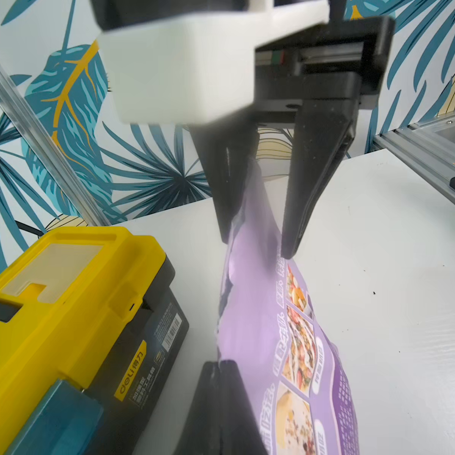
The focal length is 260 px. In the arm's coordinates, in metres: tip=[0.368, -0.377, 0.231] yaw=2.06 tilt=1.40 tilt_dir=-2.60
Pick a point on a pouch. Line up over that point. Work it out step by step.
Pouch: at (268, 335)
Going straight down, the gripper lands: below the picture
Gap right in the picture ≈ 0.017 m
Gap up in the picture ≈ 0.027 m
Picture right, in the arm's axes = (cos(yaw), sin(yaw)) = (cos(2.06), sin(2.06)) = (-0.470, 0.883)
Picture up, in the arm's axes = (-sin(yaw), cos(yaw)) = (-0.883, -0.470)
Move = gap right × picture right + gap up × picture up = 0.017 × (-0.470, 0.883) + 0.027 × (-0.883, -0.470) = (-0.032, 0.002) m
Goal = tip + move = (0.368, -0.377) + (-0.032, 0.002) = (0.336, -0.375) m
Distance to move = √((-0.032)² + 0.002²) = 0.032 m
Lined up before moving (within 0.02 m)? 0.032 ≥ 0.02, so no
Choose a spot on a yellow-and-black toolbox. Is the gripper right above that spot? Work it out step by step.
Yellow-and-black toolbox: at (13, 335)
Going straight down, the gripper lands: below the picture
Gap right in the picture ≈ -0.188 m
Gap up in the picture ≈ 0.071 m
Picture right, in the arm's axes = (cos(yaw), sin(yaw)) = (cos(2.06), sin(2.06)) = (-0.470, 0.883)
Picture up, in the arm's axes = (-sin(yaw), cos(yaw)) = (-0.883, -0.470)
Move = gap right × picture right + gap up × picture up = -0.188 × (-0.470, 0.883) + 0.071 × (-0.883, -0.470) = (0.026, -0.199) m
Goal = tip + move = (0.368, -0.377) + (0.026, -0.199) = (0.394, -0.576) m
Distance to move = √(0.026² + (-0.199)²) = 0.201 m
Lined up (within 0.02 m)? 0.201 ≥ 0.02, so no
